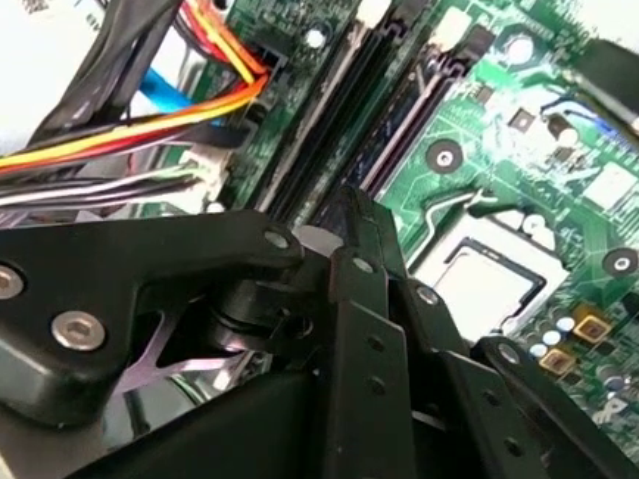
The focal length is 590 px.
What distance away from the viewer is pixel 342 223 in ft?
0.508

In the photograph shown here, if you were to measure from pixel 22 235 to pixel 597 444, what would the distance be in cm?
10.3

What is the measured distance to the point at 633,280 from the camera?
20.8 centimetres

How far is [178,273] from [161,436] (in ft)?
0.106

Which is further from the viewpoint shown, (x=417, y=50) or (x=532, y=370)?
(x=417, y=50)

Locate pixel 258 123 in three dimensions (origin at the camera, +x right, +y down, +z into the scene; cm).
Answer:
(-1.8, -3.4, 17.2)

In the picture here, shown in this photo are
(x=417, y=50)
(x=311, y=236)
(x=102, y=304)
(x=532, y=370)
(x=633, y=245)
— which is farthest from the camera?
(x=633, y=245)

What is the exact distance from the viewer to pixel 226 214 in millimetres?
118

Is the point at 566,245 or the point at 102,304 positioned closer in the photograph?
the point at 102,304

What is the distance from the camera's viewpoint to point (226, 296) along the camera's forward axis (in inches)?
4.37

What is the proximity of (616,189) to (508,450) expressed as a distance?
0.135 metres

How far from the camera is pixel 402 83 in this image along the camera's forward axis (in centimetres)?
17.5

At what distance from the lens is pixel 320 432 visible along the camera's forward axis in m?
0.074

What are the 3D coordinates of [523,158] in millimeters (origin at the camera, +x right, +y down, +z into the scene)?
(65, -26, 189)

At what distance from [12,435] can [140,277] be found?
0.094 feet

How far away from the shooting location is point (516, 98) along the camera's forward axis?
18.0 centimetres

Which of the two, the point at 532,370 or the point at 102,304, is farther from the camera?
the point at 532,370

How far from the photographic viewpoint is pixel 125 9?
11.4cm

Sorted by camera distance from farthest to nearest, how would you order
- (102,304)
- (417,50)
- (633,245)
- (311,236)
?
(633,245), (417,50), (311,236), (102,304)

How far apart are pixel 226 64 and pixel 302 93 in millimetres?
39

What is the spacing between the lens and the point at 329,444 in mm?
70

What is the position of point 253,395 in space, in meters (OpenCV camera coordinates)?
(-0.009, 0.022, 0.082)

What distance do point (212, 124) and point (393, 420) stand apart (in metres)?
0.102
